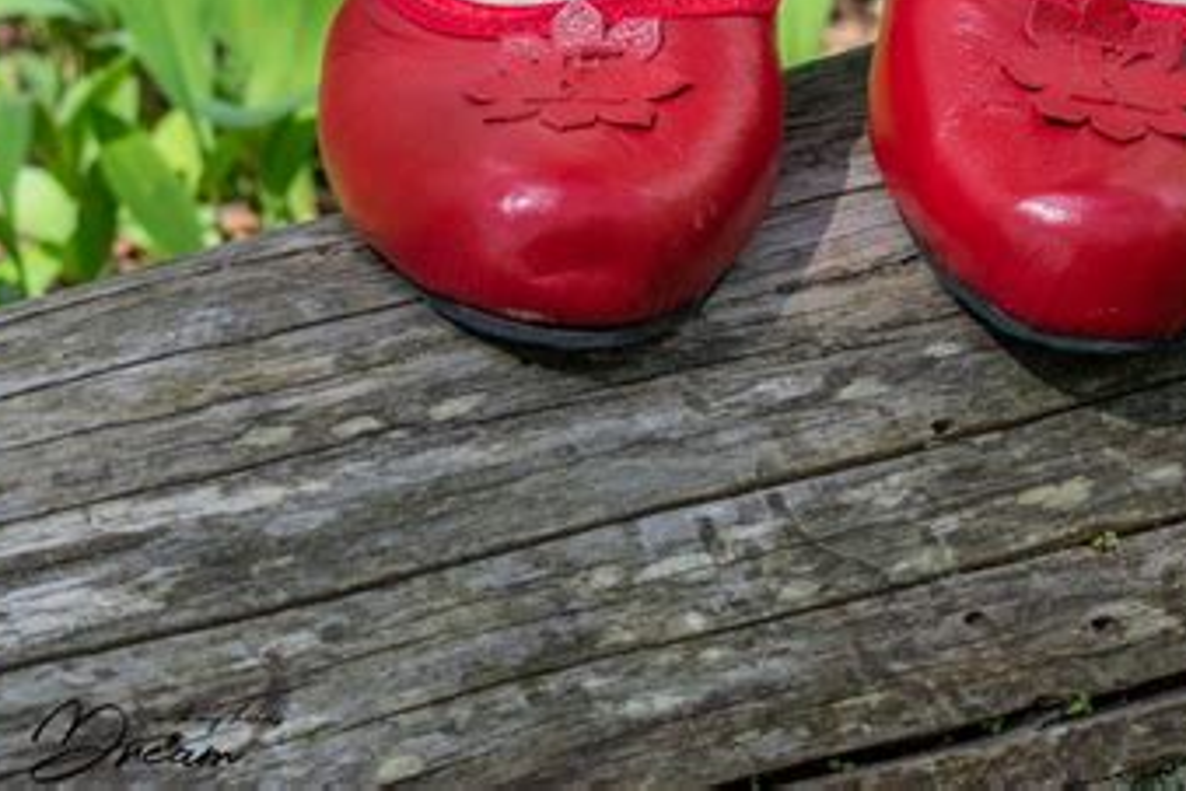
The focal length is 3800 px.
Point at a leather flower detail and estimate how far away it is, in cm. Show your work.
Location: (582, 75)
Endpoints: (467, 92), (680, 71)
Size in pixels = √((680 − 467)² + (92 − 71)²) = 214 px
True size ≈ 4.2 cm
Depth = focal length × true size ÷ size in pixels = 3800 × 4.2 ÷ 214 = 74.6 cm
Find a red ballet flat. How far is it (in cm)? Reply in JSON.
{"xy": [1082, 106], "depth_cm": 73.1}
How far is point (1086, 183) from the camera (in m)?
0.72
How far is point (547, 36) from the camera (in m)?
0.75
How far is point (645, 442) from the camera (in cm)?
73.6
